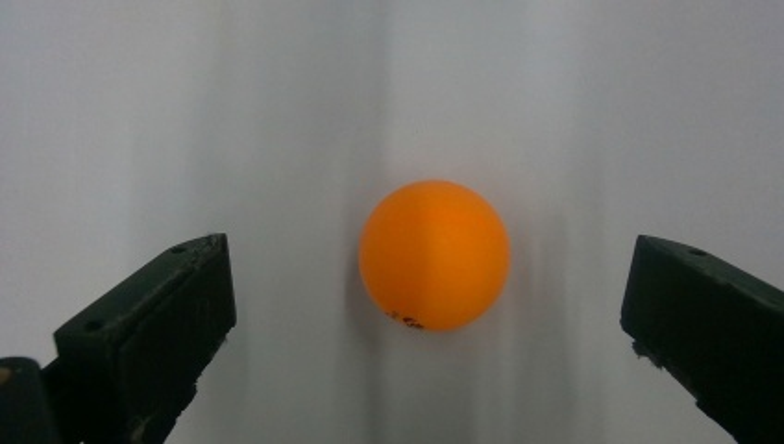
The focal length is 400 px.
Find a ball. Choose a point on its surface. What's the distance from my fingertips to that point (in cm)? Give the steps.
Where the fingertips would meet: at (426, 248), depth ≈ 11.4 cm
Ball: at (435, 256), depth ≈ 9.4 cm
Forward = object depth - fingertip depth = 9.4 - 11.4 = -2.0 cm
Right of the fingertips ≈ 0.1 cm
Down from the fingertips ≈ 0.0 cm
Total distance = sqrt(forward^2 + right^2 + down^2) = sqrt((-2.0)^2 + 0.1^2 + 0.0^2) = 2.0 cm
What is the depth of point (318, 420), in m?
0.135
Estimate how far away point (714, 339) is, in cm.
6.9
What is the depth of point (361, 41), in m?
0.138
